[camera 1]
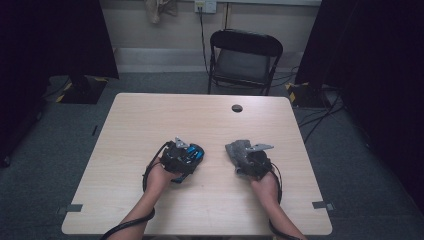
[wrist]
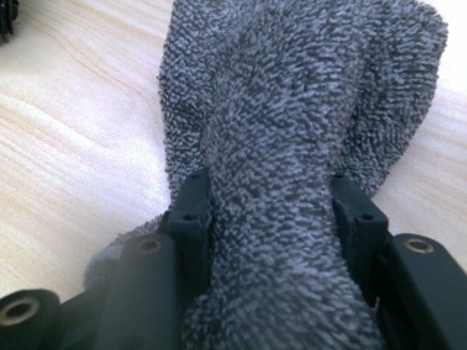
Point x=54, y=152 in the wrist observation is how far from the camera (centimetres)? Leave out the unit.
12.6
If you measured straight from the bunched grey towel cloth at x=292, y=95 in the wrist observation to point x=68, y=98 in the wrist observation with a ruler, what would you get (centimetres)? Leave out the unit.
10.3
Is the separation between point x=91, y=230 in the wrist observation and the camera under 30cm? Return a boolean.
true
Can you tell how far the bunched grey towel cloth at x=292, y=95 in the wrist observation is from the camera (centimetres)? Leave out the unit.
8.3
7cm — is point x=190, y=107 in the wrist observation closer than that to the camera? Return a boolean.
false
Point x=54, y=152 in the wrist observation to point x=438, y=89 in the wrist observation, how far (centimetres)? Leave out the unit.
16.4
